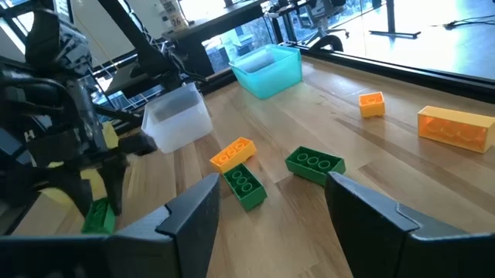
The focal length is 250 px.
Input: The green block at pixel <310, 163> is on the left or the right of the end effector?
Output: Right.
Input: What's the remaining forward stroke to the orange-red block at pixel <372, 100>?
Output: 259 millimetres.
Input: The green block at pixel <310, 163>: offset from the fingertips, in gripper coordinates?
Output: 59 millimetres to the right, 75 millimetres down, 174 millimetres forward.
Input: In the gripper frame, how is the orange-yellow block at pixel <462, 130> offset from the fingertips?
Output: 205 millimetres to the right, 24 millimetres down, 146 millimetres forward.
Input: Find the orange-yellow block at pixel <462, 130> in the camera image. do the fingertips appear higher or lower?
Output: Lower.
